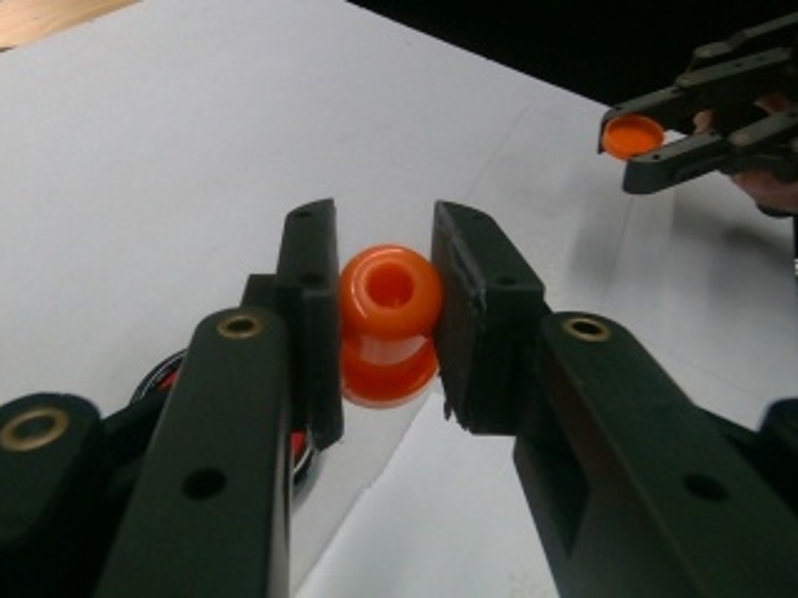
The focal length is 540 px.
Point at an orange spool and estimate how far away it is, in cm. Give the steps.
Location: (387, 285)
Edges: (390, 245), (390, 404)
Size in the image = 404 - 245 = 159 px
True size ≈ 3.1 cm
Distance = focal length * true size / size in the image = 540 * 3.1 / 159 = 10.5 cm
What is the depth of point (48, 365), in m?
0.20
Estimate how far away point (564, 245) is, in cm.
31.0
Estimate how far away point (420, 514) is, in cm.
19.2
